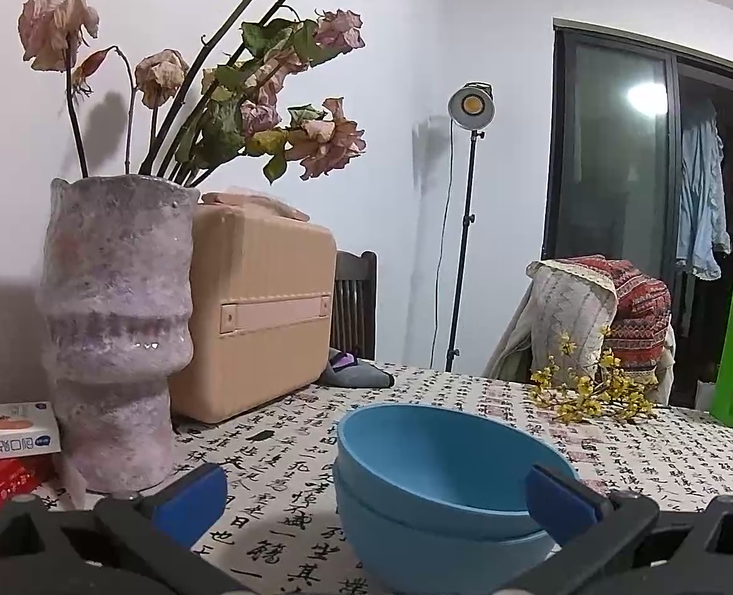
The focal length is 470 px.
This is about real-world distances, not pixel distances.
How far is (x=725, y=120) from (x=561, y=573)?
3.523 meters

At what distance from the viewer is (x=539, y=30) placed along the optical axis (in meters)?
2.105

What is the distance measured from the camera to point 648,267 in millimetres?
2102

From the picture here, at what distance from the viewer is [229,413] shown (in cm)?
50.1

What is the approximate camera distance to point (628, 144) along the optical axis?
2.107 m

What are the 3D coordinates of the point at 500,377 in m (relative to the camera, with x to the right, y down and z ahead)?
(0.441, 0.258, 1.495)

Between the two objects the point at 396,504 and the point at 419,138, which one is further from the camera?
the point at 419,138

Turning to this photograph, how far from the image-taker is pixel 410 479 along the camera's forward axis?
33.4 cm

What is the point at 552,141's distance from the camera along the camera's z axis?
2151 millimetres

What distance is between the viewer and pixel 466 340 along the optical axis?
7.043 feet

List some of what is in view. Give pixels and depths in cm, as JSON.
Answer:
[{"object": "worktop", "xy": [664, 460], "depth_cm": 50.8}]

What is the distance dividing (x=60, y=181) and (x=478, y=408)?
62.7 cm

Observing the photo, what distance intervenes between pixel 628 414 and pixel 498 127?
5.959ft

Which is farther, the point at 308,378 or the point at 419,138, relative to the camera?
the point at 419,138

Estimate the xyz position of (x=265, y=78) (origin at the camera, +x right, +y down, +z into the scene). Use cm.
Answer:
(-10.1, -22.3, 43.2)

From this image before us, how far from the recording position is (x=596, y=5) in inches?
79.04

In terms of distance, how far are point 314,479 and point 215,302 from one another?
0.202m

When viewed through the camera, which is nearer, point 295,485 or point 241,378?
point 295,485
